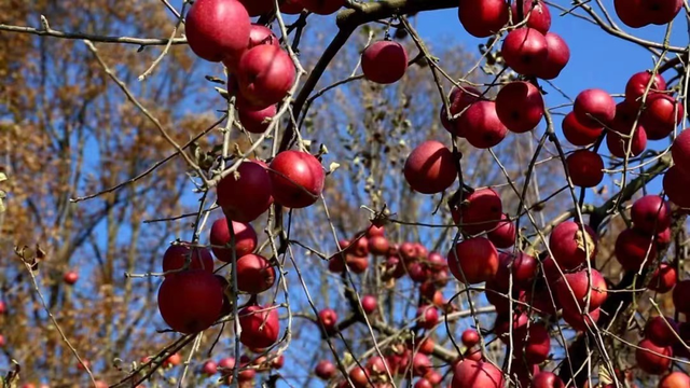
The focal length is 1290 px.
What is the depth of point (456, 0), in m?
1.63
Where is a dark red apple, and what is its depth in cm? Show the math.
Pixel: (189, 300)
Edges: (163, 318), (219, 282)
Apparent size = √((219 - 163)² + (318 - 282)²) = 67 px
Real size ≈ 7.2 cm
Depth = focal length × real size / apparent size = 1290 × 7.2 / 67 = 138.6 cm
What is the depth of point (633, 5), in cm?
161.8
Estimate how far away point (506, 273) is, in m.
1.73
